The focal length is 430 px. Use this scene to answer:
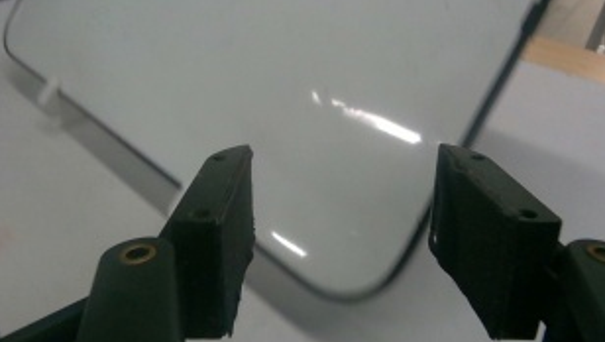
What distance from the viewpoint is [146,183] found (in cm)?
28.7

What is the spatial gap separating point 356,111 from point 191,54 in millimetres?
117

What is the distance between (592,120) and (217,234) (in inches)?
13.33

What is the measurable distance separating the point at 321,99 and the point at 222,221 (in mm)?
142

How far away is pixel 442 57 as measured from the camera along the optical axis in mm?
182

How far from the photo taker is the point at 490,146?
301mm

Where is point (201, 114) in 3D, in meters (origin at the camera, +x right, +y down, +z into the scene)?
(-0.057, -0.032, 0.242)

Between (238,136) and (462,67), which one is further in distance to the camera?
(238,136)

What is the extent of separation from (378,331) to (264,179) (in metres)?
0.09

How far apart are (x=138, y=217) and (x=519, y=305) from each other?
0.24 m

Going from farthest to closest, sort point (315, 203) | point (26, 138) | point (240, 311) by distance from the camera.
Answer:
1. point (26, 138)
2. point (240, 311)
3. point (315, 203)

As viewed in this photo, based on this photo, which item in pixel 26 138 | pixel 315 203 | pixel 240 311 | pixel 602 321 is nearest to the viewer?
pixel 602 321

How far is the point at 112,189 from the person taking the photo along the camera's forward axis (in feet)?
0.93

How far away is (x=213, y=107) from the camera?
0.24 m

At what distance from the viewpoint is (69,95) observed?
307mm

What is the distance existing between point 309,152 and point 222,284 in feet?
0.44

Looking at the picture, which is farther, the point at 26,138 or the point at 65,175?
the point at 26,138

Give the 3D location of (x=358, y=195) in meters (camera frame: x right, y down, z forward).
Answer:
(0.025, 0.011, 0.189)

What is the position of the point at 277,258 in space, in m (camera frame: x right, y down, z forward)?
(-0.011, 0.041, 0.203)

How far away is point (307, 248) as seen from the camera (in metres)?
0.20

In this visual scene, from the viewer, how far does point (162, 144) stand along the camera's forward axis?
25.3 cm

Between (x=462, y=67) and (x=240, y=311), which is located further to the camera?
(x=240, y=311)

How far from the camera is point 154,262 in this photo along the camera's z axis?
6.7 cm
